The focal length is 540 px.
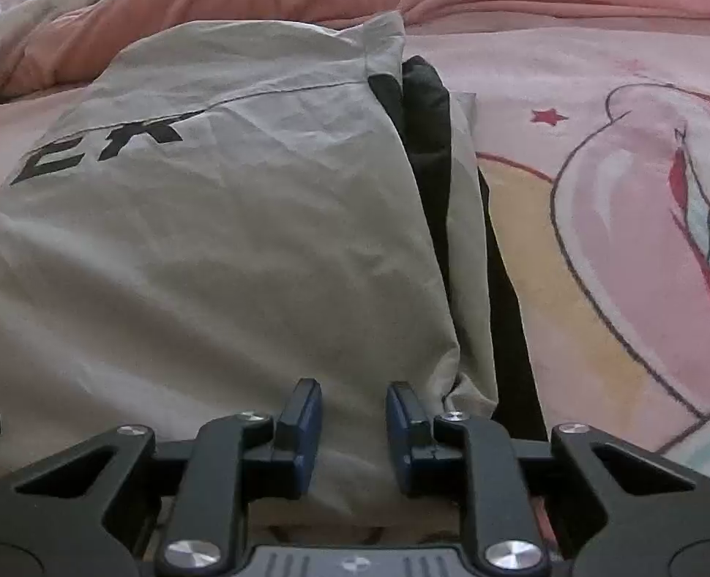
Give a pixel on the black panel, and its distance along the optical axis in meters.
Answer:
[430, 143], 0.236 meters

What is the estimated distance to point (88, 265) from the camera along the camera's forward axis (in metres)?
0.195

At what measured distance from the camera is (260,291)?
0.610ft

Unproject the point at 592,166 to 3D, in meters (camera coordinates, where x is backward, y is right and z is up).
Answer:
(-0.297, 0.141, 0.071)

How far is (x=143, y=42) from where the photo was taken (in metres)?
0.400

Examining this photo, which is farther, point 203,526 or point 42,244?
point 42,244

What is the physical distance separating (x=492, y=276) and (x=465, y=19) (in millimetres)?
561

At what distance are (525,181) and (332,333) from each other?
0.171 m

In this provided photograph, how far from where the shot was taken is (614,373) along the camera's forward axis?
0.613 ft

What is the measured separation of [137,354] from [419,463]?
11.5 centimetres

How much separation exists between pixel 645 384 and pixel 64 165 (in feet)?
0.976

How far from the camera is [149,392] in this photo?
159mm

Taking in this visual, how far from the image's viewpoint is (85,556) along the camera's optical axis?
53mm

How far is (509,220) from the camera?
0.263 meters

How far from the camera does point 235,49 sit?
355 millimetres

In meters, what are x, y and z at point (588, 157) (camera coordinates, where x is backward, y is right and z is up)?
(-0.305, 0.142, 0.078)

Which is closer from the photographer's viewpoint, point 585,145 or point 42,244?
point 42,244

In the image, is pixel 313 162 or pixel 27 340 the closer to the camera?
pixel 27 340
